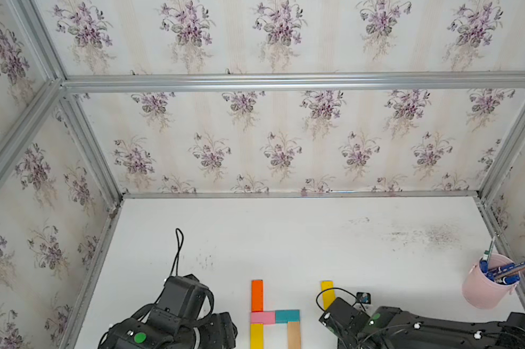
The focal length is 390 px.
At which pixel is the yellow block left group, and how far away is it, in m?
(257, 331), 0.933 m
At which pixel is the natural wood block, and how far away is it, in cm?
(295, 333), 92.5 cm
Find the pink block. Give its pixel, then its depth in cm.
(256, 316), 96.1 cm
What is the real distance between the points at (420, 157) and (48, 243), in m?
1.042
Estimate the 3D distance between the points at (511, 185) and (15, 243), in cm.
132.4
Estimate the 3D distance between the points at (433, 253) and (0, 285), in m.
1.036
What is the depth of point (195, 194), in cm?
126.4
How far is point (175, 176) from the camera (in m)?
1.210
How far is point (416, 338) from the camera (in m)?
0.578
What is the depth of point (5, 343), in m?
0.796
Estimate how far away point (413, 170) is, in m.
1.216
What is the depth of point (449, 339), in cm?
53.9
